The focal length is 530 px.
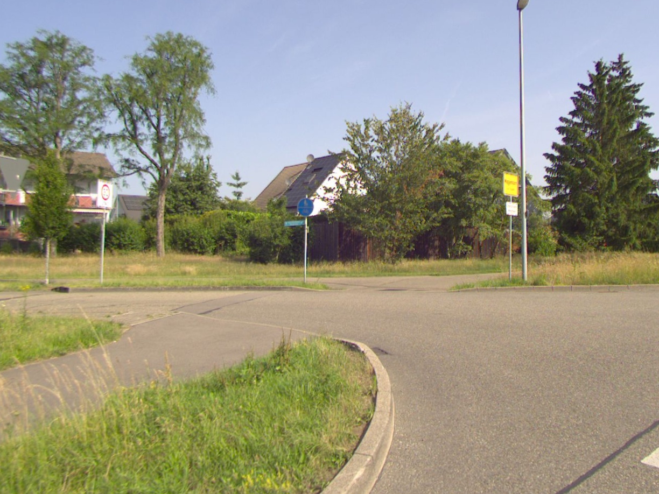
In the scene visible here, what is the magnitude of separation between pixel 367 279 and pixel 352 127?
773 cm

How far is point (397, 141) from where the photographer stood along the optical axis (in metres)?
25.1

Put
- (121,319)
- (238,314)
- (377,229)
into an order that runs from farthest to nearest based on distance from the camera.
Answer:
(377,229), (238,314), (121,319)

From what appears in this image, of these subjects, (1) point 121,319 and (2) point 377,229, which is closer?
(1) point 121,319

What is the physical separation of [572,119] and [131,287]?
37.6 meters

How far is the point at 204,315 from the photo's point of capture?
36.3ft

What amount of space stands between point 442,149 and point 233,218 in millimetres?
19143

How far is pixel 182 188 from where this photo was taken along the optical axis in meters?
53.2

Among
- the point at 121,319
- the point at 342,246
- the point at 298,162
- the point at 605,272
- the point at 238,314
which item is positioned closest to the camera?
the point at 121,319

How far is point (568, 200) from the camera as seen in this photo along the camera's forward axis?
42.3 metres

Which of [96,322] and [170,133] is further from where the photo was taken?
[170,133]

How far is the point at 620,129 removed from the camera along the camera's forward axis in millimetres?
38687

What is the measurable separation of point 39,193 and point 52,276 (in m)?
5.86

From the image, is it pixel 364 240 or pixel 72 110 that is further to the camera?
pixel 72 110

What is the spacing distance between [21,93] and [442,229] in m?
27.8

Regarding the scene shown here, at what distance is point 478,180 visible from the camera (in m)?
29.3

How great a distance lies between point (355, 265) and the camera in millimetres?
25074

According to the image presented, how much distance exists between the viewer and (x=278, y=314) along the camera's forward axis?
35.3 feet

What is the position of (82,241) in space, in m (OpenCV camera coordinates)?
(-17.51, -0.36, 38.00)

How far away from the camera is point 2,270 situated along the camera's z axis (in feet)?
78.0

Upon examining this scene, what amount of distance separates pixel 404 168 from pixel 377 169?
198cm

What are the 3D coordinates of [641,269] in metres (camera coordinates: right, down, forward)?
(8.76, 0.60, 14.98)

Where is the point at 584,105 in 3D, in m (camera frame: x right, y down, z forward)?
(19.92, -10.64, 41.17)
